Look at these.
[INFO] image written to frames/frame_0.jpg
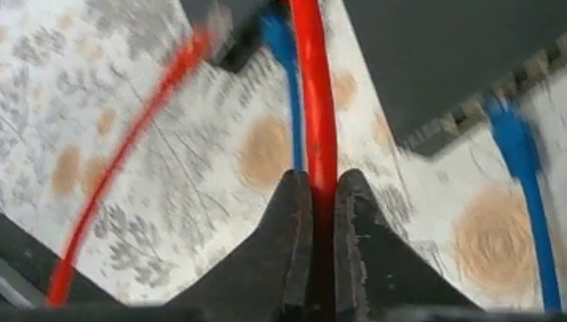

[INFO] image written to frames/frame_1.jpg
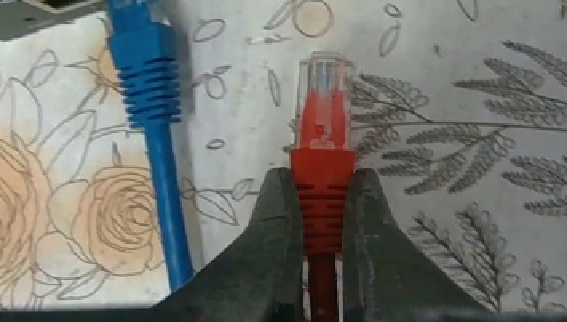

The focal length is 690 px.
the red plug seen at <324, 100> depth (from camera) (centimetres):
13.8
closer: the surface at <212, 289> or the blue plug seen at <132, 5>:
surface at <212, 289>
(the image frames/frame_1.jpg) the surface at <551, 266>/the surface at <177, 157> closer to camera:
surface at <551, 266>
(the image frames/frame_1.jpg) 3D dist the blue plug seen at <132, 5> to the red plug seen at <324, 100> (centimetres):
4.9
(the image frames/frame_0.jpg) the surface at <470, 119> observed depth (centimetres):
26.8
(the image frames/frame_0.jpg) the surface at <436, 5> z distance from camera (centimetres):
27.9
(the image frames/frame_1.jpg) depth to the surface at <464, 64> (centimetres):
14.9
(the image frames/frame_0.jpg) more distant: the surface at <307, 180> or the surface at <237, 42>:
surface at <237, 42>
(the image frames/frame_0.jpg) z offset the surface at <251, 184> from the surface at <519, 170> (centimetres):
12.6
